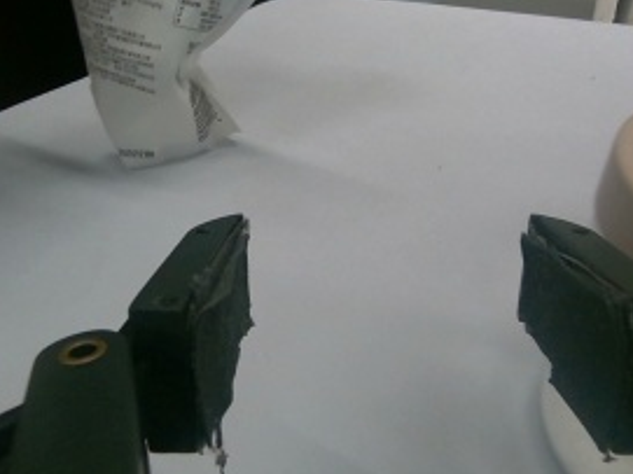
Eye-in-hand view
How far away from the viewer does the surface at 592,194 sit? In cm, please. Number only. 24.1
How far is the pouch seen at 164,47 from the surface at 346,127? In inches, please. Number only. 4.6
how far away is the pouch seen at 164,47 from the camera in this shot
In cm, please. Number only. 24.9
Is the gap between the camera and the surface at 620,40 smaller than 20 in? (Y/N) Y
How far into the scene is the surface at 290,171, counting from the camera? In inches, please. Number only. 11.0
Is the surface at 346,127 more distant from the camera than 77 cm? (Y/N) N
